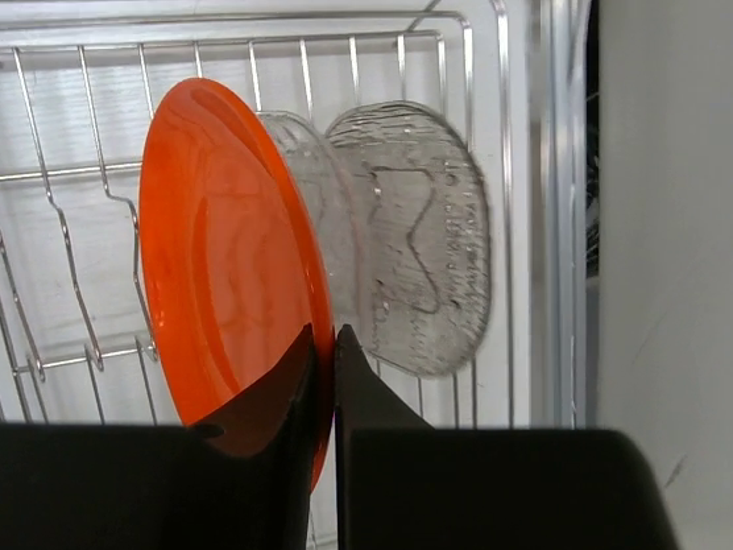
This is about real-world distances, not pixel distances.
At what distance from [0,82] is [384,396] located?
303mm

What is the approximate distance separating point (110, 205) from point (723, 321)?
418mm

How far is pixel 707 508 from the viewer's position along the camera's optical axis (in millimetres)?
407

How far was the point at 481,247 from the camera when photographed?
231 mm

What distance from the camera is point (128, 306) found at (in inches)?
12.72

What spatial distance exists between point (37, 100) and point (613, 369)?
1.627ft

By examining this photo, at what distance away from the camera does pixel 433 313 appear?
0.950 feet

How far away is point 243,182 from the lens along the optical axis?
173 mm

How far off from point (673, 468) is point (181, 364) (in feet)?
1.363

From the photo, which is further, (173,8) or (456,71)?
(456,71)

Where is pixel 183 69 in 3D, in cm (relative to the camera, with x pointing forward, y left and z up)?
(30.2, 10.9, 12.2)

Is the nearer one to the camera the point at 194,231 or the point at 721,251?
the point at 194,231

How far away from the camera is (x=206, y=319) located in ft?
0.715

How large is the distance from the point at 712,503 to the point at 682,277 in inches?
6.96

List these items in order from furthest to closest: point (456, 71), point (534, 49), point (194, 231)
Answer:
1. point (534, 49)
2. point (456, 71)
3. point (194, 231)

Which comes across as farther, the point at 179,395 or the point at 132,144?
the point at 132,144

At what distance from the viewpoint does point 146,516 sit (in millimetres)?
30

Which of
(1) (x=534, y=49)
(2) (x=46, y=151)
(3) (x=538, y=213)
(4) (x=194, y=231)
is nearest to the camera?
(4) (x=194, y=231)

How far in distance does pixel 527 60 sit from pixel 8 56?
330 millimetres

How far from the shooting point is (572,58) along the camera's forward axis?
423 millimetres

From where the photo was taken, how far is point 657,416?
17.39 inches

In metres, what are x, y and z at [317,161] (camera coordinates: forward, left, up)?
(0.263, 0.025, 0.058)

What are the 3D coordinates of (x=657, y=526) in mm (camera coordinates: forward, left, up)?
(32, -18, -16)
